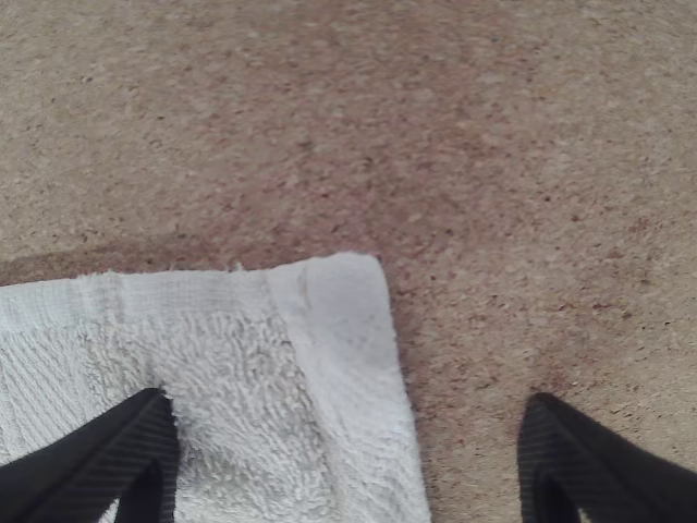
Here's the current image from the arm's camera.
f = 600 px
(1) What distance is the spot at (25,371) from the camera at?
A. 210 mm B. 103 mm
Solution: B
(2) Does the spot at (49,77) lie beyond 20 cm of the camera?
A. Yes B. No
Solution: B
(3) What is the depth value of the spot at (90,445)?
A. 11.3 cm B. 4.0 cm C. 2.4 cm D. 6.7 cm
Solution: D
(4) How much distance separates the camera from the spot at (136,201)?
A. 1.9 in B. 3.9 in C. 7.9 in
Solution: B
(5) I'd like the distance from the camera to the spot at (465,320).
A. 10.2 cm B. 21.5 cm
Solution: A
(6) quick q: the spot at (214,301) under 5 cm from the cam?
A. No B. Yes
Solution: A
